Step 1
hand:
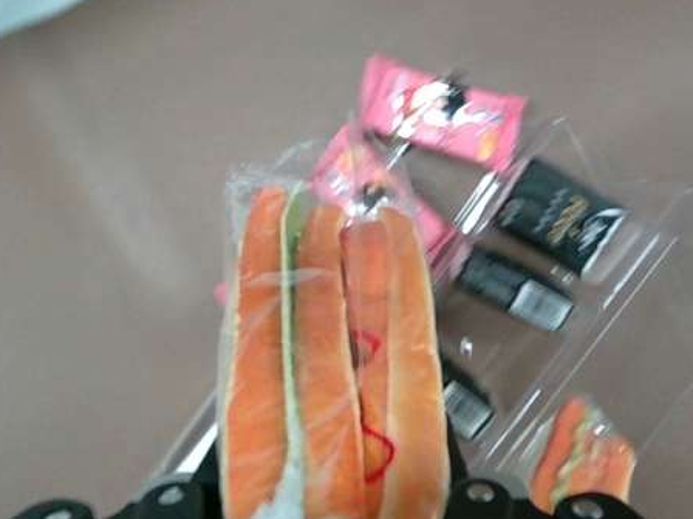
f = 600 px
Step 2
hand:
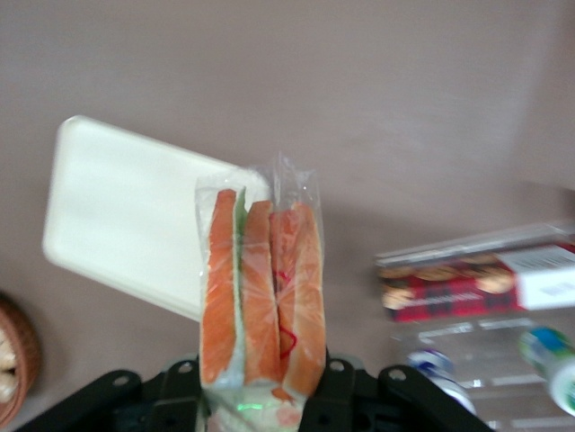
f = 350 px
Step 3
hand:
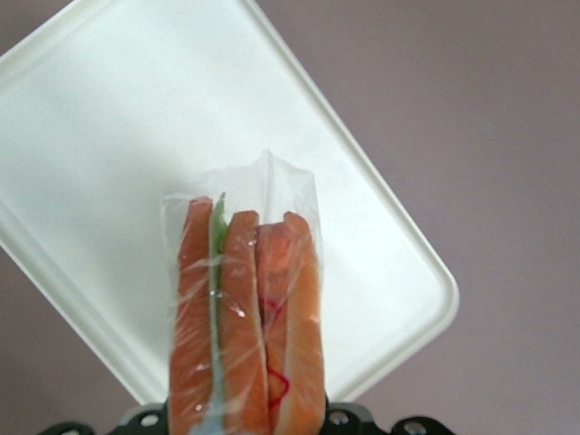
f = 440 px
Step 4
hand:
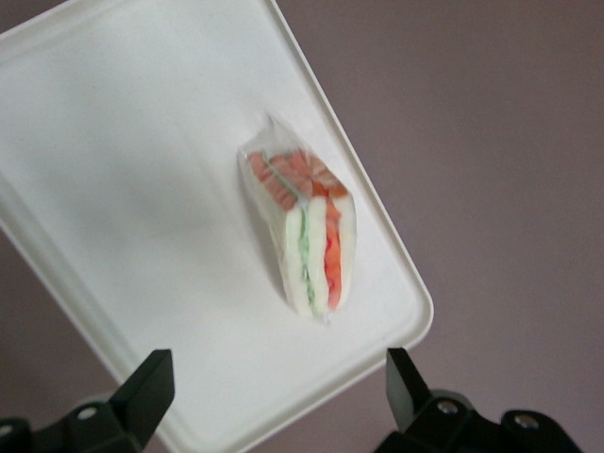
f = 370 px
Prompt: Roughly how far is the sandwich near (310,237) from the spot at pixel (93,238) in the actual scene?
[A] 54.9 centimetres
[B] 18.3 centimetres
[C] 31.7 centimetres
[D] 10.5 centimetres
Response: [B] 18.3 centimetres

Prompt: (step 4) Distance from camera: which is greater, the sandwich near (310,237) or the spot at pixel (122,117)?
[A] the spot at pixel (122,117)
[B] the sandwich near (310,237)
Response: [A] the spot at pixel (122,117)

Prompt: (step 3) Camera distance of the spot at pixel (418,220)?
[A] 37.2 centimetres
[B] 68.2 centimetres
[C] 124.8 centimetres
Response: [A] 37.2 centimetres

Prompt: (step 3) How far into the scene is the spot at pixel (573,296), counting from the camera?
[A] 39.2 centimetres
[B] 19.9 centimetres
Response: [A] 39.2 centimetres

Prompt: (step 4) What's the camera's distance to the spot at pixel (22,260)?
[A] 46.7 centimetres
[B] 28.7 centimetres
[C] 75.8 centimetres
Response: [B] 28.7 centimetres

